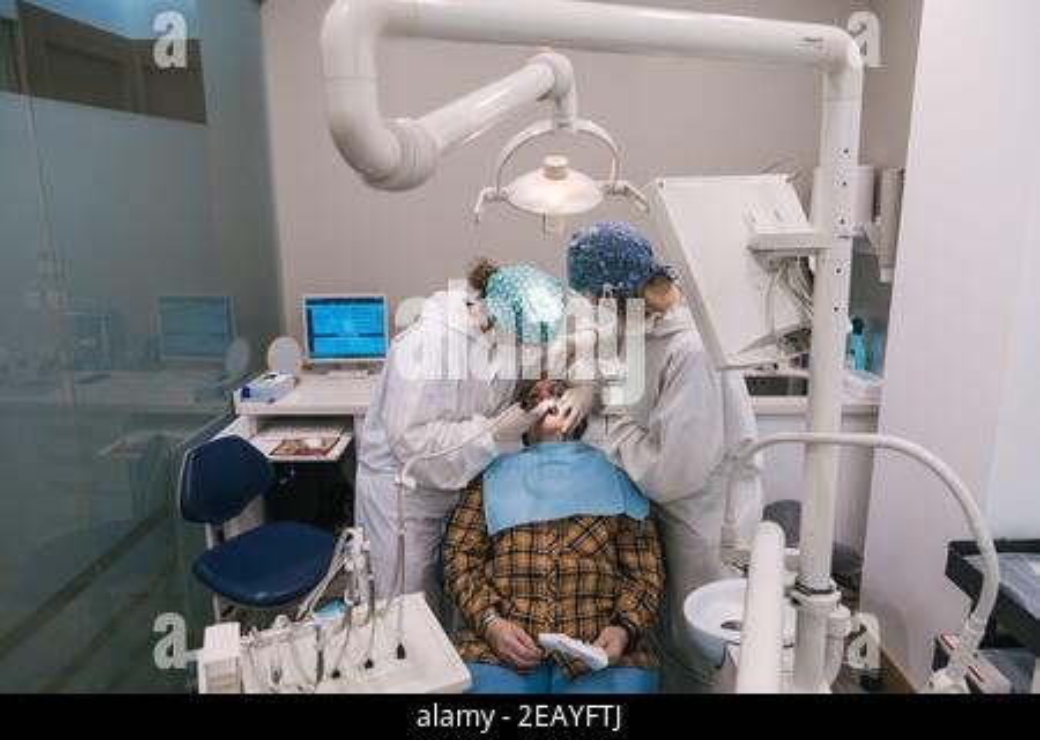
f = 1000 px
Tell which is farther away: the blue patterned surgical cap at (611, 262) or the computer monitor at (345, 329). The computer monitor
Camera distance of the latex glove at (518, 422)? 8.2 feet
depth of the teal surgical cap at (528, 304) 8.2 feet
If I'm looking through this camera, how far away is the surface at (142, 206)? 9.7 feet
